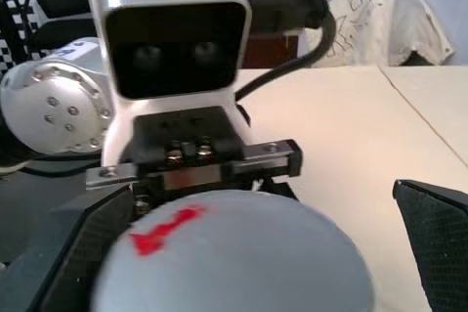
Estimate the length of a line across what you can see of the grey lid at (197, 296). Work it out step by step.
Physical span ≈ 5.0 cm
Opposite edges: (94, 298), (372, 293)
Span in the image = sqrt((372 - 94)^2 + (298 - 293)^2) = 278 px
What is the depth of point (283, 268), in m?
0.07
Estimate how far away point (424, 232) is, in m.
0.09
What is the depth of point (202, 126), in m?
0.15
